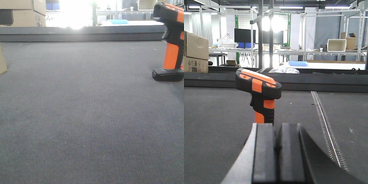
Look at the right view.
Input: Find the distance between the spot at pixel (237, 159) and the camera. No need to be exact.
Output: 3 inches
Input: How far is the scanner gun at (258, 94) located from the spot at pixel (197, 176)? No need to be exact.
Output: 7 inches
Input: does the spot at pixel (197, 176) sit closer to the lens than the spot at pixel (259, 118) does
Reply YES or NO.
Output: YES
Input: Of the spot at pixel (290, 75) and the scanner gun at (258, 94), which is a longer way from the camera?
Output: the spot at pixel (290, 75)
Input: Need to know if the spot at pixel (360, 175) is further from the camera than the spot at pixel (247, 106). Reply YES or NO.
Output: NO
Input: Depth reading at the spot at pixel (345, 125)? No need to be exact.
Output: 23 inches
